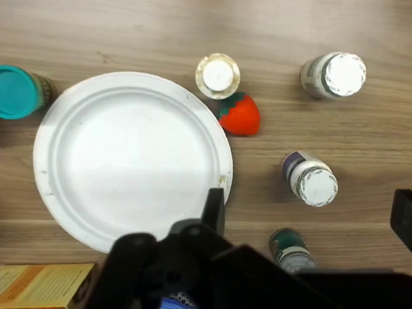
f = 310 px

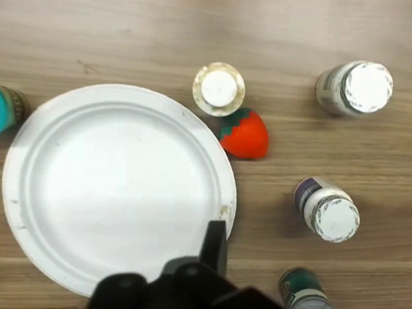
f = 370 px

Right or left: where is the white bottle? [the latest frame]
right
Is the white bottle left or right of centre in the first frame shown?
right
